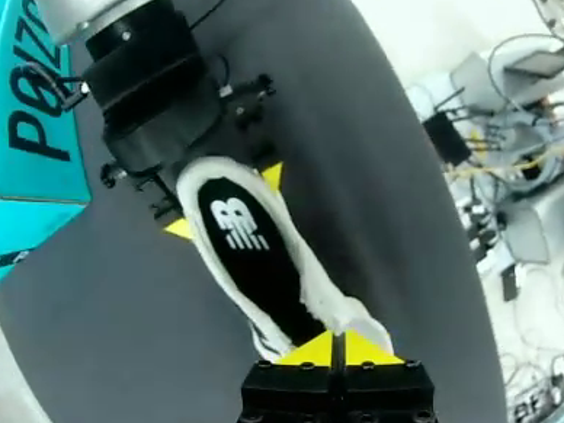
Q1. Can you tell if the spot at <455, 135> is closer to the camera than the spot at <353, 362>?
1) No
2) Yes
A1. 1)

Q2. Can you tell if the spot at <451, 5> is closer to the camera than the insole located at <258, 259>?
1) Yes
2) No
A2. 2)

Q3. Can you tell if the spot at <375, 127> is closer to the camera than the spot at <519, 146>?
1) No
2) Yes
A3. 2)

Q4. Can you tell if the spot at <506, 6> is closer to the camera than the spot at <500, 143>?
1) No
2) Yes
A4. 1)

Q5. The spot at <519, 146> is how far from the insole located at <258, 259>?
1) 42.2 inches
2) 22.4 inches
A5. 1)

